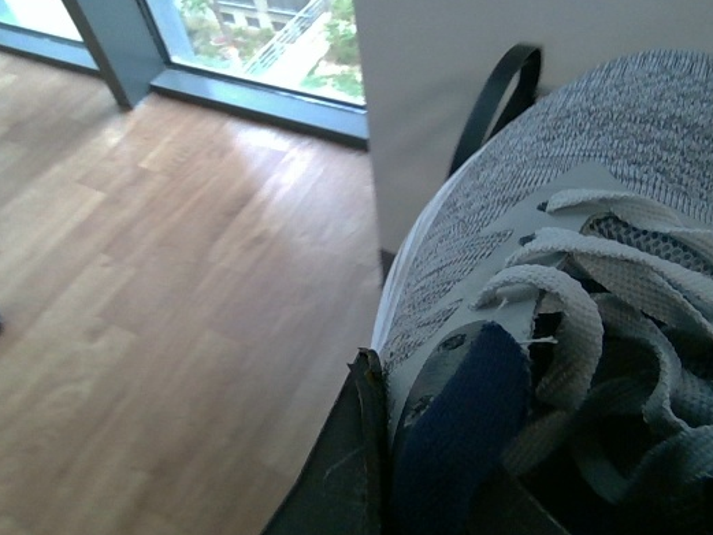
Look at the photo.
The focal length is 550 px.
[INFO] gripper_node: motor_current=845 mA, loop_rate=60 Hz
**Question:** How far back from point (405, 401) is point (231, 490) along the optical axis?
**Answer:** Point (231, 490) is 0.710 metres farther back.

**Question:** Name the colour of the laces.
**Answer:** Light grey or off-white.

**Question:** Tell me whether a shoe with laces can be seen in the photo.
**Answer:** Yes, it can.

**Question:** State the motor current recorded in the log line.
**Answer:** 845 mA

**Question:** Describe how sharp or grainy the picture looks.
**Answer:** Somewhat soft and grainy.

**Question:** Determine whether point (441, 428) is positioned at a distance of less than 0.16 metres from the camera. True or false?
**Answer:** true

